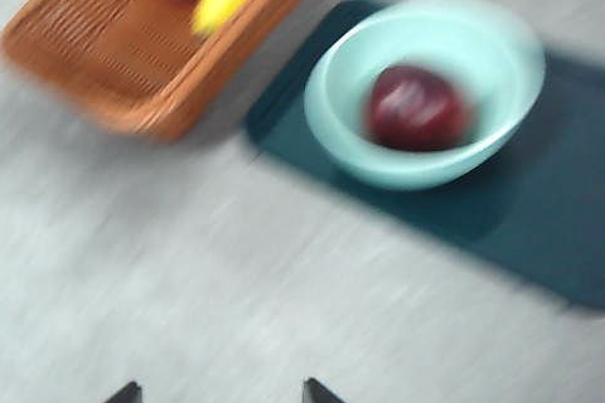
Suppose the image were accidentally flipped top-to-bottom. On which side of centre would the dark green tray @ column 532, row 210 then be, right or left?
Answer:
right
To move the glossy maroon plum @ column 415, row 112 farther from the frame's centre, would a left or right pan of the camera help?
Answer:
left
Sweeping your eyes across from the left edge, would the dark green tray @ column 532, row 210 be seen after or before the midpoint?
Answer:
after
Say someone nudges the bowl @ column 468, row 40 straight toward the middle of the picture. Would it slide left or right?
Answer:
left
